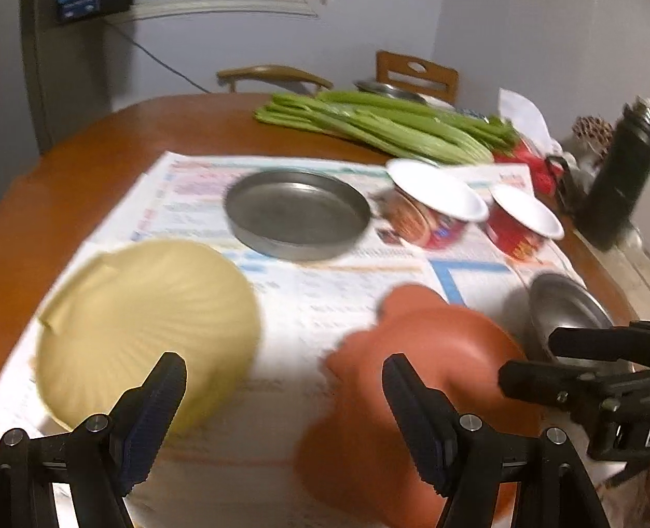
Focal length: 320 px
Q1. Give the pixel coordinates of the round wooden table.
A1. (x=85, y=166)

Q2. Camera-to-orange-brown plate near (x=472, y=371) range? Answer in millimetres. Roughly is fine. Write numbers in words.
A2. One hundred ninety-nine millimetres.

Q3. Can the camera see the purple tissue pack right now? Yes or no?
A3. No.

Q4. Point to a flat metal plate.
A4. (x=298, y=218)

Q5. Estimate the camera's range to the spot at (x=247, y=39). Answer in millimetres. Roughly is fine. Write numbers in words.
A5. One thousand ninety-six millimetres.

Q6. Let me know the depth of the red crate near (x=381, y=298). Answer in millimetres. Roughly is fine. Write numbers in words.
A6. No red crate visible.

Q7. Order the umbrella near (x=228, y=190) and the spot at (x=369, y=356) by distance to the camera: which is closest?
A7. Not in view.

Q8. Estimate depth: the spot at (x=299, y=303). Answer in millimetres. Roughly is fine. Write numbers in words.
A8. Two hundred twenty-six millimetres.

